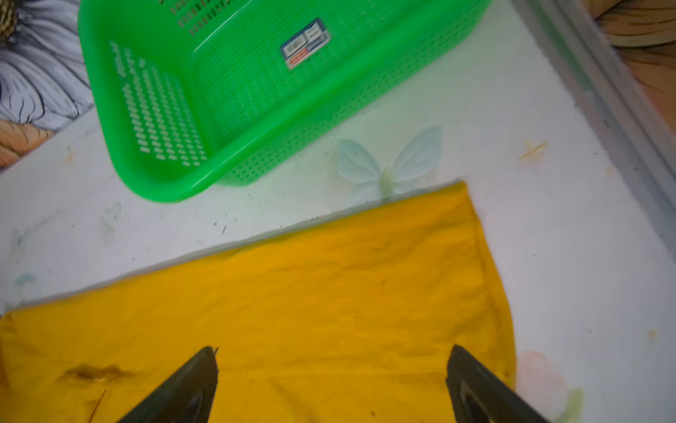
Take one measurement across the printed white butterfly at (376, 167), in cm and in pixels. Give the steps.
Actual span ≈ 9.7 cm
Edge pixels: (338, 173), (439, 158)
Span in the image = √((439 − 338)² + (173 − 158)²) = 102 px
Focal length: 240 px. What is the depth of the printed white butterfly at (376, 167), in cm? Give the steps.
Depth = focal length × actual span / span in the image = 240 × 9.7 / 102 = 22.8 cm
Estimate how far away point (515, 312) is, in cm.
19.2
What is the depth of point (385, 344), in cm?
21.2
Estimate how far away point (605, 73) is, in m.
0.237
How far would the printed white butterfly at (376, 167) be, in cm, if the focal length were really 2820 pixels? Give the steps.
Depth = focal length × actual span / span in the image = 2820 × 9.7 / 102 = 268.2 cm
